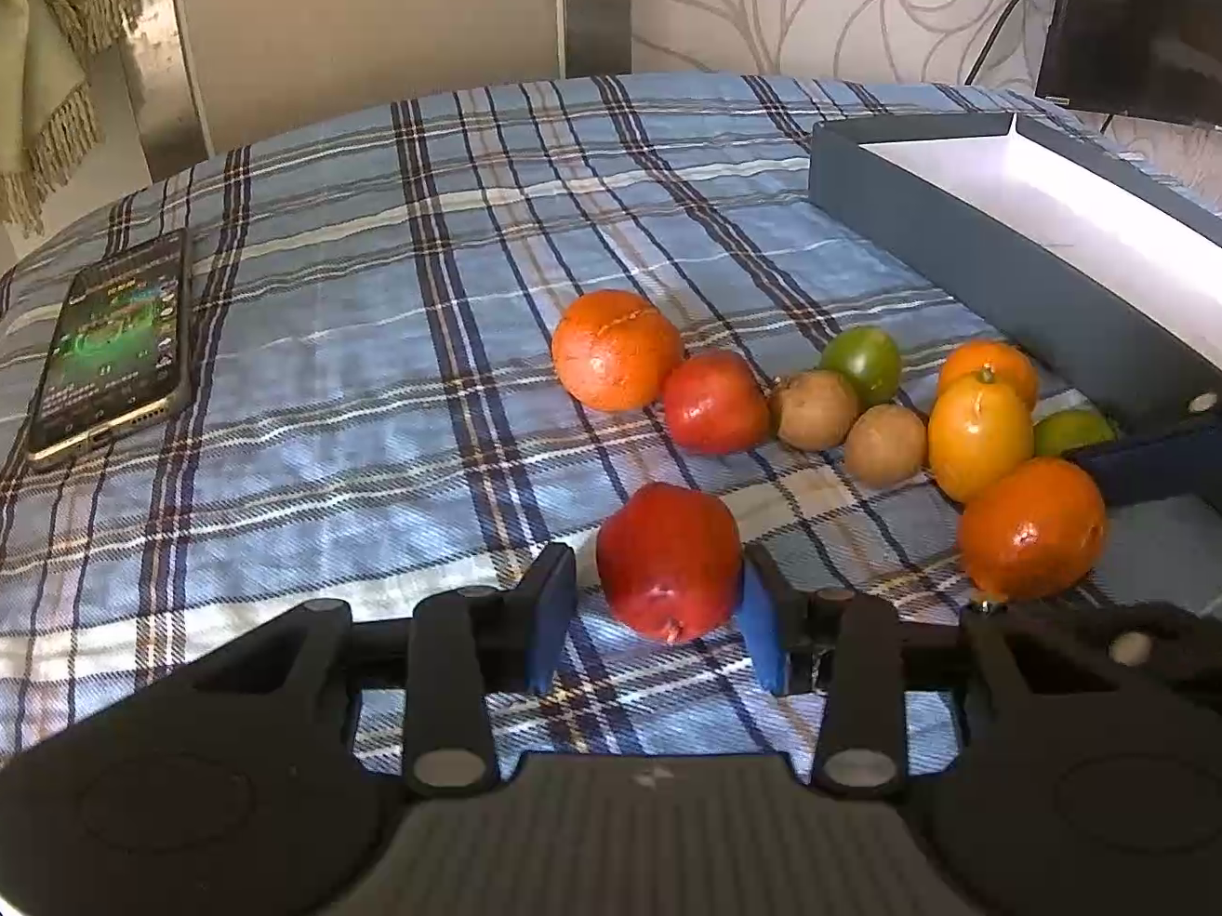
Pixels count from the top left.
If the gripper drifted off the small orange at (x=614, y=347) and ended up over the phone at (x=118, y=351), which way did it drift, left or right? left
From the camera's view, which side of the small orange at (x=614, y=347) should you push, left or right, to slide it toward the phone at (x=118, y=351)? right
